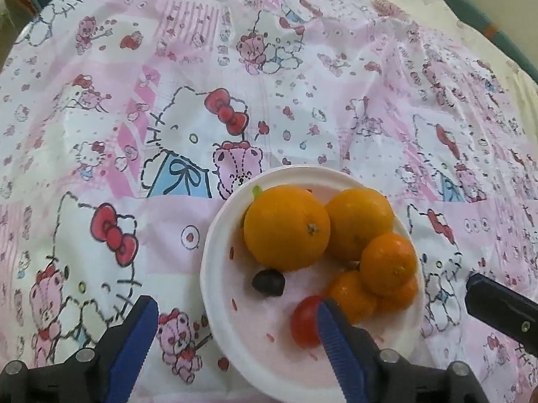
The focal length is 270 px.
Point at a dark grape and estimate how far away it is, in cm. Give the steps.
Position in the image: (267, 281)
Edges: (252, 281), (285, 283)
Span in pixels = √((285 − 252)² + (283 − 281)²) = 33 px
Physical span ≈ 2.4 cm
Distance from the camera = focal length × physical span ÷ span in pixels = 270 × 2.4 ÷ 33 = 19.6 cm
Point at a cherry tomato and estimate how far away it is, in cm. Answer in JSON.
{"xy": [305, 322], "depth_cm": 17.7}
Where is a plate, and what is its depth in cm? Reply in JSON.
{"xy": [216, 327], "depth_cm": 16.1}
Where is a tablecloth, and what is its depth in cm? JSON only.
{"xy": [103, 179], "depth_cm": 18.9}
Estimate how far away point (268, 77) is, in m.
0.272
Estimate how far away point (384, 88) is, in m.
0.304
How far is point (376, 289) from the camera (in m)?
0.172
